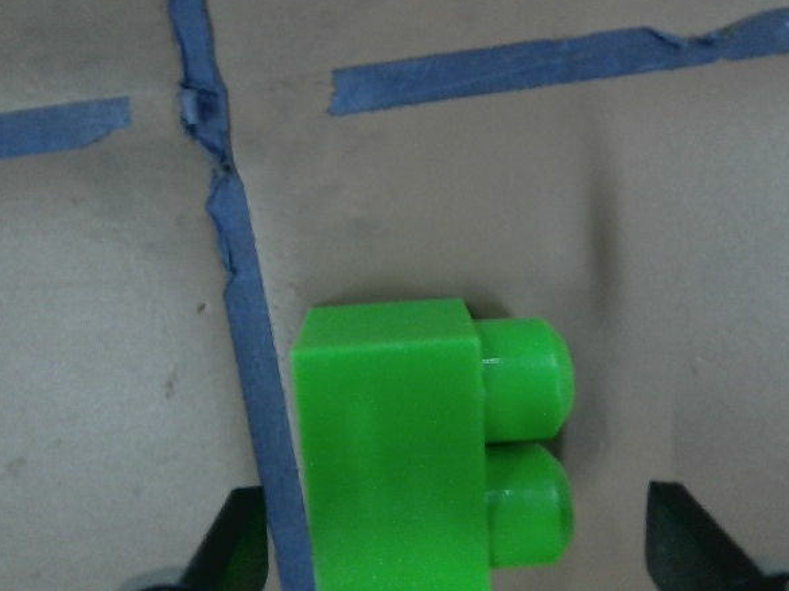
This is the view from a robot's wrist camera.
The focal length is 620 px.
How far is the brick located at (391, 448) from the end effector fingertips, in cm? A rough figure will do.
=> Estimated at 4 cm.
